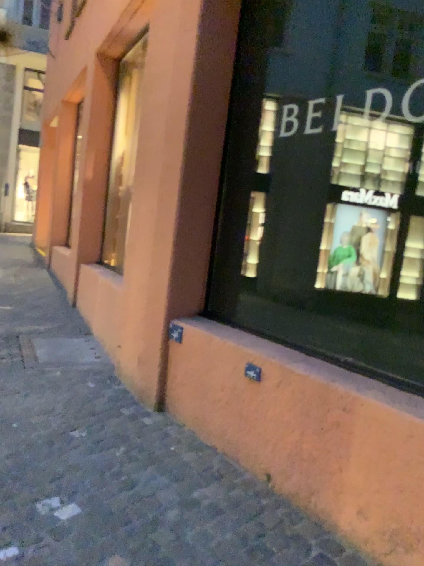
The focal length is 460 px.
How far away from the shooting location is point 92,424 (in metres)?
2.88

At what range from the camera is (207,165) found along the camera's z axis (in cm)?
310

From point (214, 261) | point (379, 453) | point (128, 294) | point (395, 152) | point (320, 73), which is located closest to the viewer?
point (379, 453)

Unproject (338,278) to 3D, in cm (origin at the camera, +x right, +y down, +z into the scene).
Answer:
(66, 1, 241)

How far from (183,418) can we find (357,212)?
166cm

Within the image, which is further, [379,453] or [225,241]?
[225,241]

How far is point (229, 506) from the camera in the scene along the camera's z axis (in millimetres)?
2158

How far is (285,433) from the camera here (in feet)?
7.46

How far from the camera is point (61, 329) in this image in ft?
16.2

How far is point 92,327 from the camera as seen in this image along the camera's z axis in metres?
4.92

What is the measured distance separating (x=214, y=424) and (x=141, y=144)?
212cm

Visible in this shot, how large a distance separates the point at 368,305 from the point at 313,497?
3.06ft

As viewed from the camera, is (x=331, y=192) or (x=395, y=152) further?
(x=331, y=192)

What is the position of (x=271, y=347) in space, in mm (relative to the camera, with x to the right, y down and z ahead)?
(330, 383, 2520)

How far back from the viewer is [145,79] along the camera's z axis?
362 cm

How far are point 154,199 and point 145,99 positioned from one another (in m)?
0.91

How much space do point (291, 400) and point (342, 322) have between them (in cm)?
48

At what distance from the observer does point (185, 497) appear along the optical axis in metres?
2.19

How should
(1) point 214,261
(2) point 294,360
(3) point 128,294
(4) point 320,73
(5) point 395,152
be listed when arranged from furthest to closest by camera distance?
(3) point 128,294 → (1) point 214,261 → (4) point 320,73 → (2) point 294,360 → (5) point 395,152

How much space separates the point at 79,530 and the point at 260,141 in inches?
90.8

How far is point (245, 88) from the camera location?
3.03 metres

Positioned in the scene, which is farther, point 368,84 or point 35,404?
point 35,404

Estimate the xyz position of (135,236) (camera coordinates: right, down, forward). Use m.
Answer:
(-0.57, -0.30, 3.41)
